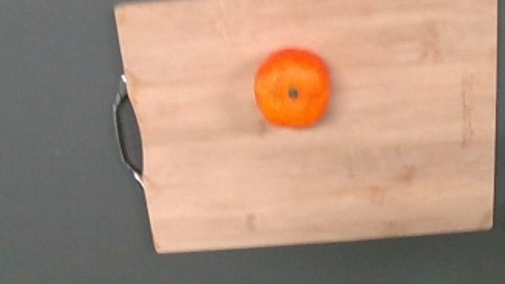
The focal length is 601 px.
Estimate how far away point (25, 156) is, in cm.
57.1
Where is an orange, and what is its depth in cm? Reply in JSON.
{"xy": [294, 90], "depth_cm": 48.1}
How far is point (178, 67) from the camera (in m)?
0.532
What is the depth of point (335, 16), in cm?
51.7
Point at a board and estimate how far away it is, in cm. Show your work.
Location: (410, 186)
Endpoints: (139, 128), (496, 100)
Size in the image = √((496 - 139)² + (128 - 100)²) = 358 px
Actual size ≈ 32.6 cm
Distance from the camera = focal length · actual size / size in the image = 601 · 32.6 / 358 = 54.7 cm
